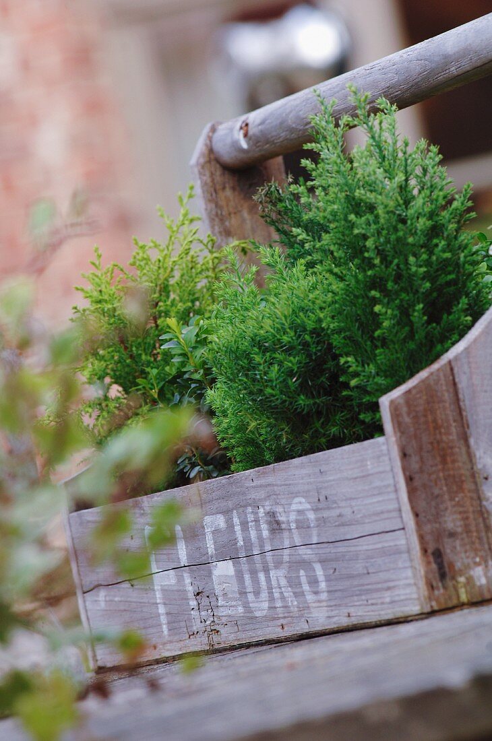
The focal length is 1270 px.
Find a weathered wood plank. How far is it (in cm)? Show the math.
Position in the image: (265, 556)
Opposite edges: (87, 604), (401, 521)
Size in pixels = sqrt((401 - 87)**2 + (604 - 521)**2) = 325 px
Actual size ~ 28.1 cm
Depth = focal length * actual size / size in pixels = 1270 * 28.1 / 325 = 109.8 cm
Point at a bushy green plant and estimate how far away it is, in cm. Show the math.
Position in the image: (147, 321)
Opposite edges: (103, 442), (192, 190)
Size in pixels = sqrt((192 - 103)**2 + (442 - 190)**2) = 267 px
Actual size ~ 27.8 cm
Depth = focal length * actual size / size in pixels = 1270 * 27.8 / 267 = 132.2 cm
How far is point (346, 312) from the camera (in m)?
1.046
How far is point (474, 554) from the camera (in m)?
0.986
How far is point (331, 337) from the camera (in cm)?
105.5
